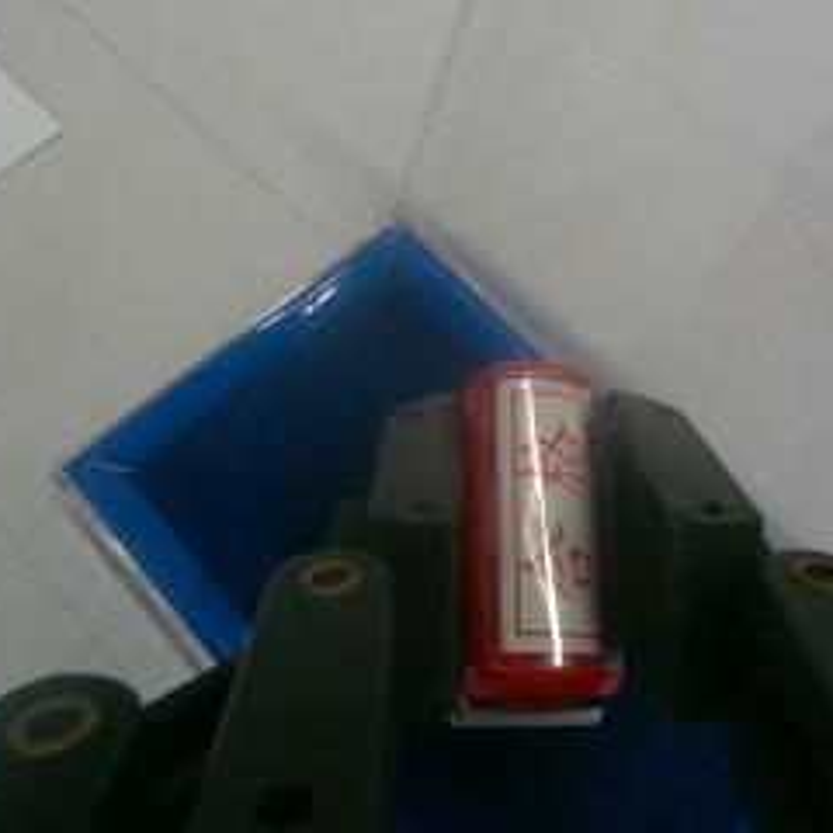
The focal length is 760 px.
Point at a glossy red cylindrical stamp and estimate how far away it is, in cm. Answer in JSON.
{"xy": [539, 647], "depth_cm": 8.7}
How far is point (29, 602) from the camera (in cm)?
14.4
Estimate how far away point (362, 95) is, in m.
0.196
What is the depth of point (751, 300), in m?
0.179
